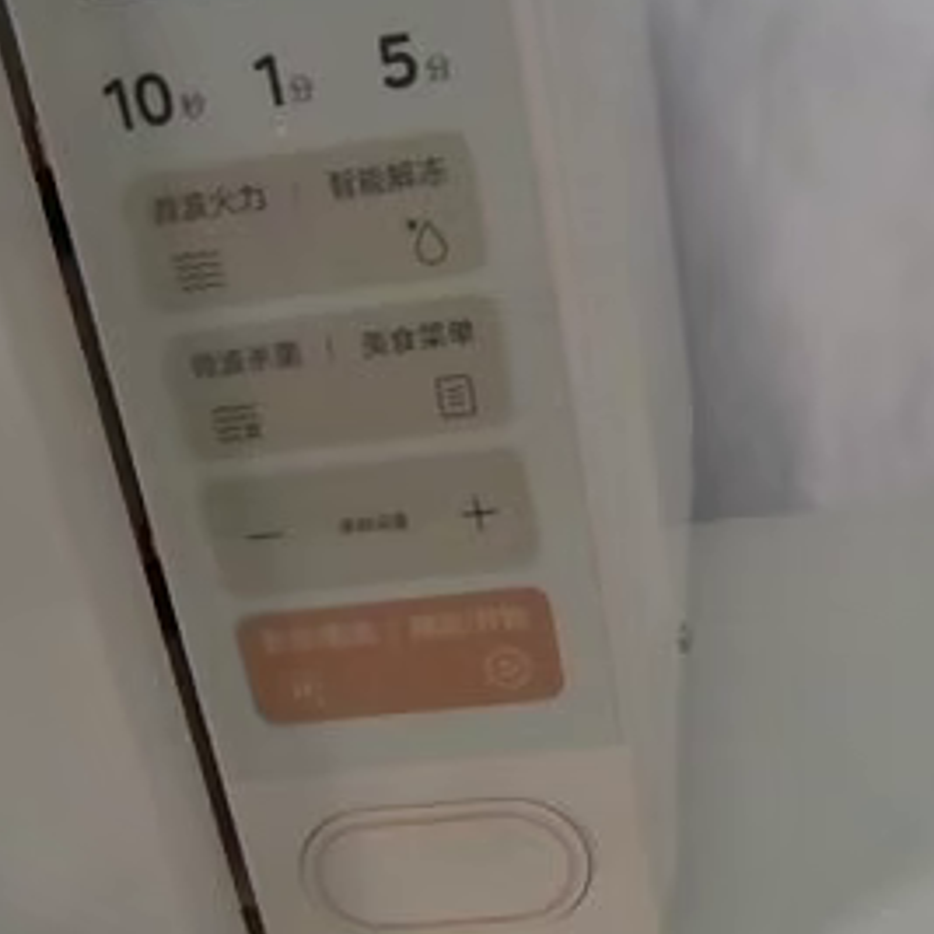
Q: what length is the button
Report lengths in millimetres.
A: Maybe 56 millimetres.
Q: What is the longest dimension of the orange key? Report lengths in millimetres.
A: My estimate is 58 millimetres.
